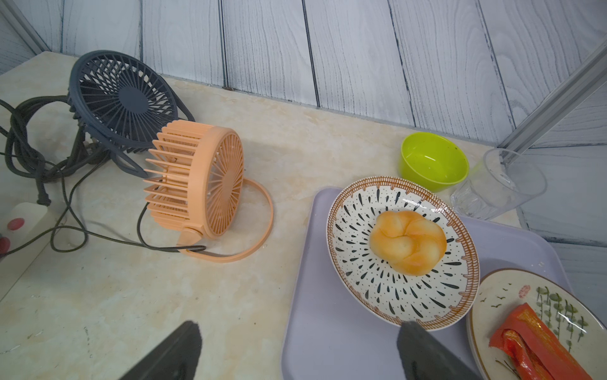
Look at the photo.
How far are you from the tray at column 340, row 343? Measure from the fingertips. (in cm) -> It measures 19.1 cm.
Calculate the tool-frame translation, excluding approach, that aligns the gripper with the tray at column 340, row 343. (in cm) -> You'd move 4.5 cm to the right and 16.1 cm down.
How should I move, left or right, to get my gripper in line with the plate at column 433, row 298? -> Right, judging by the image.
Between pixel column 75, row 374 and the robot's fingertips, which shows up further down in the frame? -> Pixel column 75, row 374 is further down in the frame.
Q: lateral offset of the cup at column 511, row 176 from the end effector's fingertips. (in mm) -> About 312 mm to the right, I think.
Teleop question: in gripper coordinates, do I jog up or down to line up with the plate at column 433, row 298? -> It's down in the gripper's frame.
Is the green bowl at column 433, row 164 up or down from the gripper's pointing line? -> Go down.
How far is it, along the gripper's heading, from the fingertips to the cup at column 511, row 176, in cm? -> Looks like 24.1 cm.
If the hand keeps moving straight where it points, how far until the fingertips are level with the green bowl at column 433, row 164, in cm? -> Approximately 32.7 cm.
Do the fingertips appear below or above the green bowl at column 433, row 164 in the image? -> In the image, the fingertips are below the green bowl at column 433, row 164.
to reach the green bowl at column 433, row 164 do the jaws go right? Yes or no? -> Yes.
